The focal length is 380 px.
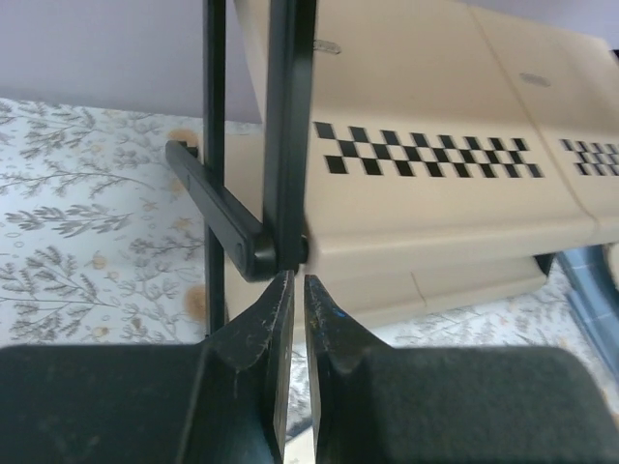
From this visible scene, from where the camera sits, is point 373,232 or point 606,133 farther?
point 606,133

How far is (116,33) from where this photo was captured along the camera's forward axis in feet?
1.223

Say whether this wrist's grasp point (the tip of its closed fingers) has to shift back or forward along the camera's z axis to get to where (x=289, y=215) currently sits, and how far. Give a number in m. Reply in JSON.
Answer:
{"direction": "forward", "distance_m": 0.027}

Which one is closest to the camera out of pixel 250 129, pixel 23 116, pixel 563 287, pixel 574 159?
pixel 574 159

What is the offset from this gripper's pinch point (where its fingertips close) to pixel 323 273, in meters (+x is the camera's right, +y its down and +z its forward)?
(0.012, 0.001, 0.040)

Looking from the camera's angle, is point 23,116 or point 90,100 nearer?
point 23,116

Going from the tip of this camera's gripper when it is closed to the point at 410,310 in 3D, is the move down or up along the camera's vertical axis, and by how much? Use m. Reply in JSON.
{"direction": "down", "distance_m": 0.067}

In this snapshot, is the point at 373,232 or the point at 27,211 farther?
the point at 27,211

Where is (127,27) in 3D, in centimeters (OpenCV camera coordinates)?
(-17.2, -20.5, 37.0)

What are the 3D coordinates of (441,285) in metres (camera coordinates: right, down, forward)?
(0.169, 0.061, 0.457)

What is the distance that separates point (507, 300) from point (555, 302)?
0.099 meters

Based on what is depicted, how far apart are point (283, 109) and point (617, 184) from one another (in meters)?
0.312

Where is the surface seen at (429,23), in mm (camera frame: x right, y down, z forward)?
(108, -179, 317)

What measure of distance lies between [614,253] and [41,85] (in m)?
0.882

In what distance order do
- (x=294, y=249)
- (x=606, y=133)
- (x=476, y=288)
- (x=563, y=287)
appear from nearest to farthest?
(x=294, y=249) < (x=606, y=133) < (x=476, y=288) < (x=563, y=287)

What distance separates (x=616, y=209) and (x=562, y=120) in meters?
0.089

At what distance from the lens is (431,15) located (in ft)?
1.062

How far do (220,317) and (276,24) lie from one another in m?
0.231

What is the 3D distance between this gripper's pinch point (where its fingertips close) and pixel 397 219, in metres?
0.086

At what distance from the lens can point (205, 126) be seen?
25.3 centimetres

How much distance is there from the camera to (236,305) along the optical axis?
1.197ft

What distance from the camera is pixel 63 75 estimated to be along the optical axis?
15.70 inches

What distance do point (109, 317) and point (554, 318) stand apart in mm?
584

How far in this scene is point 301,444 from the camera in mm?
351

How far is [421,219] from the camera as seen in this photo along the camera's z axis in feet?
0.709

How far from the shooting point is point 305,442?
1.138 ft

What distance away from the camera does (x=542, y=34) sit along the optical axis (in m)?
0.388
